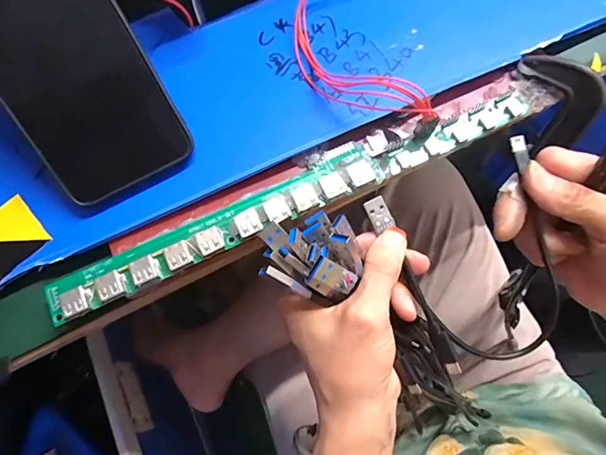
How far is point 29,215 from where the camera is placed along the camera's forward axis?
0.774 feet

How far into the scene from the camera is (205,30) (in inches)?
10.82

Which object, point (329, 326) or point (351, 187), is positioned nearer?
point (329, 326)

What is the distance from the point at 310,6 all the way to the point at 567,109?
0.186m

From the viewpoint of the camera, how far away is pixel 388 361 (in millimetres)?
204

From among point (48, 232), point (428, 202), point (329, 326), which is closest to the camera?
point (329, 326)

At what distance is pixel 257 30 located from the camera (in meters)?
0.271

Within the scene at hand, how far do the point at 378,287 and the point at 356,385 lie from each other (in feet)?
0.164

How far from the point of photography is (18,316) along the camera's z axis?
228 mm

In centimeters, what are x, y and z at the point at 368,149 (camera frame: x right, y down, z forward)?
(4.1, -4.8, 24.5)

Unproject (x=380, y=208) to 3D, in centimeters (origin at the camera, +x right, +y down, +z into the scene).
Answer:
(4.5, -1.1, 22.9)

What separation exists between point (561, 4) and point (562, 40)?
0.129 ft

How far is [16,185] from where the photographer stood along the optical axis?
0.244 meters

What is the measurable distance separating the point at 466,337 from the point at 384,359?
21.6cm

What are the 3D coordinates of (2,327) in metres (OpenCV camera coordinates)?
(-0.172, 0.057, 0.227)

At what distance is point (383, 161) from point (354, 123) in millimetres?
29

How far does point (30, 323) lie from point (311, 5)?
0.268 metres

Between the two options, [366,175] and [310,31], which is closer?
[366,175]

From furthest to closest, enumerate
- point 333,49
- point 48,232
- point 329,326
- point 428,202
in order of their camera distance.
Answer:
point 428,202, point 333,49, point 48,232, point 329,326

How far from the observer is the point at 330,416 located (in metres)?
0.206

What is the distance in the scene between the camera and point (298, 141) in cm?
24.7

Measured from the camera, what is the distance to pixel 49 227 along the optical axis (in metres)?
0.233
